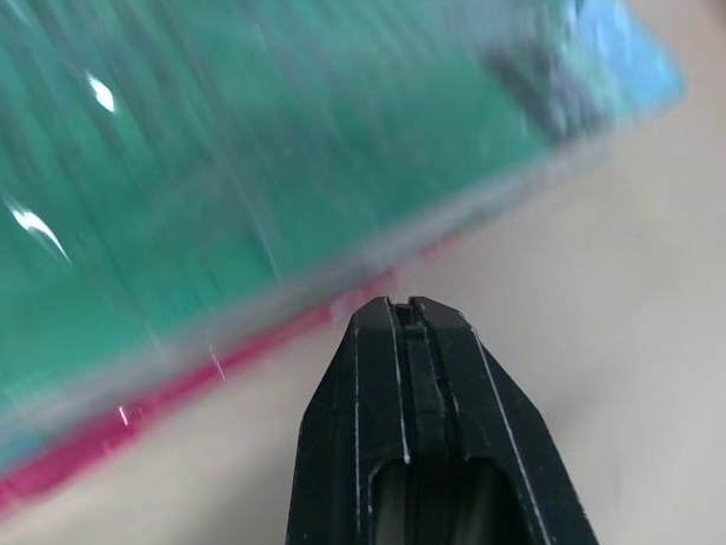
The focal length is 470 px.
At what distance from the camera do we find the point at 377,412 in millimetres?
61

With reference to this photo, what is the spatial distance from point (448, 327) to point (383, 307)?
1.2cm

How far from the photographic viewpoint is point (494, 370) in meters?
0.069

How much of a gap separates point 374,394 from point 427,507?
0.052 feet

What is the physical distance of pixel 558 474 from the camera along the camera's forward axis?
5.8 centimetres

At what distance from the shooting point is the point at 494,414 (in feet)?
0.204

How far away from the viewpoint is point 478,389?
2.56 inches

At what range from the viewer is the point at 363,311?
78mm

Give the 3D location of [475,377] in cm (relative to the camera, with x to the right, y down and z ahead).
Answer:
(1.6, 1.5, 6.7)

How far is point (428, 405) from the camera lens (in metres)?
0.063

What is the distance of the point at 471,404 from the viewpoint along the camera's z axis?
0.205 feet

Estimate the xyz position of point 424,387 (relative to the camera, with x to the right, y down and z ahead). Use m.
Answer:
(0.008, 0.016, 0.065)

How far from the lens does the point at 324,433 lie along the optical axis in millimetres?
61

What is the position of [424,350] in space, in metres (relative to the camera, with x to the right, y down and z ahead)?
(0.009, 0.012, 0.070)
